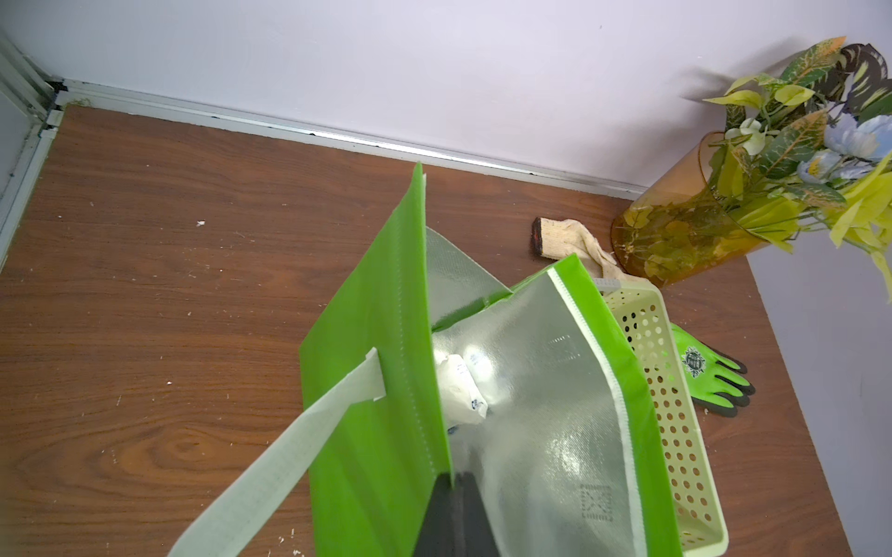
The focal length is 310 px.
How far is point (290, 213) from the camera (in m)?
0.412
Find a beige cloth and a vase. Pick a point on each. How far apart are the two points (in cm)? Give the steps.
Beige cloth: pixel (568, 238), depth: about 50.0 cm
Vase: pixel (676, 235), depth: about 46.3 cm
Difference in the image plane: about 14.6 cm
Depth difference = 50.0 - 46.3 = 3.7 cm
Total distance = sqrt(difference in the image plane^2 + depth difference^2) = sqrt(14.6^2 + 3.7^2) = 15.1 cm
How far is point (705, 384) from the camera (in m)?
0.479
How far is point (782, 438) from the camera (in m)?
0.521
